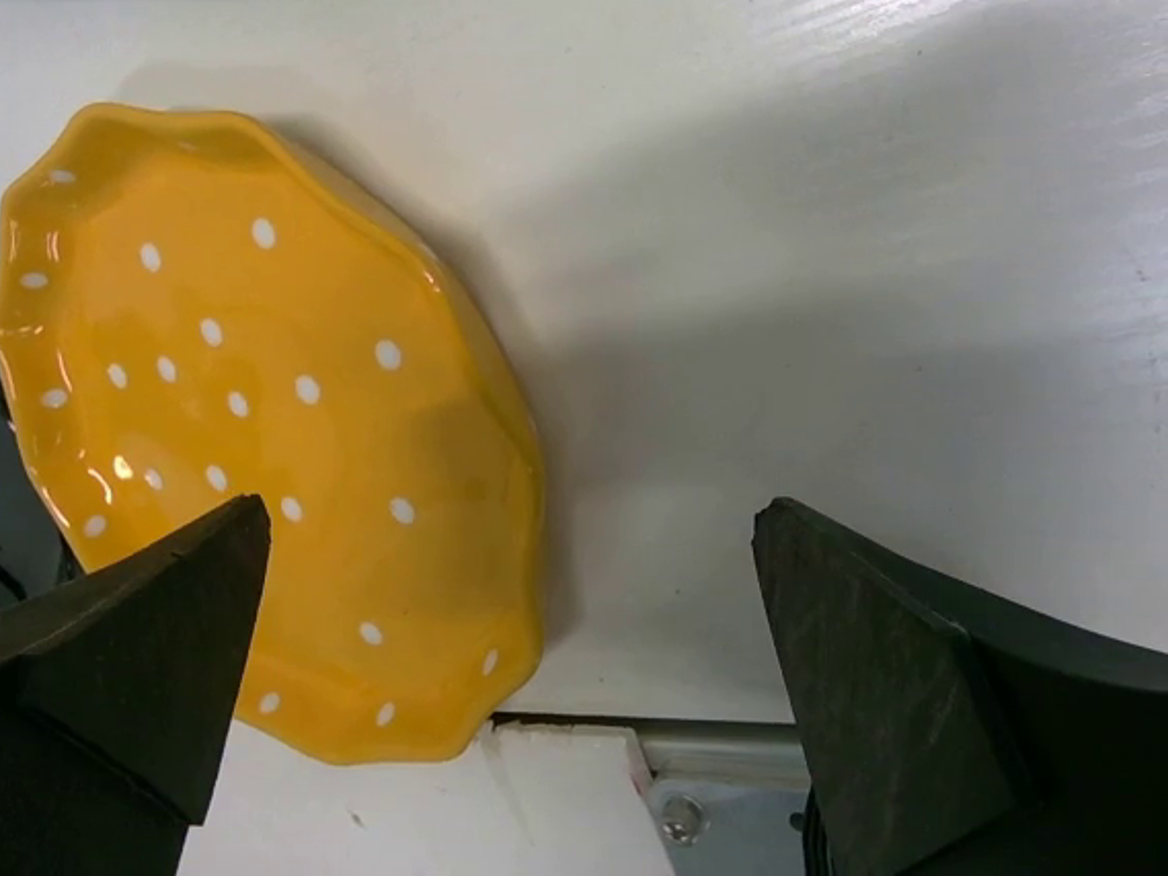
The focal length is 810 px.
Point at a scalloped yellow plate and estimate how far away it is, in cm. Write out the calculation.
Position in the image: (265, 425)
Edges: (20, 177), (531, 673)
Size in pixels = sqrt((531 - 20)**2 + (673 - 177)**2) = 712 px
Real size ~ 18.3 cm
Distance = focal length * real size / size in pixels = 810 * 18.3 / 712 = 20.8 cm
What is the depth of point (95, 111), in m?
0.187
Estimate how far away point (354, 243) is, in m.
0.181
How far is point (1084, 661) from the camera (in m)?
0.071
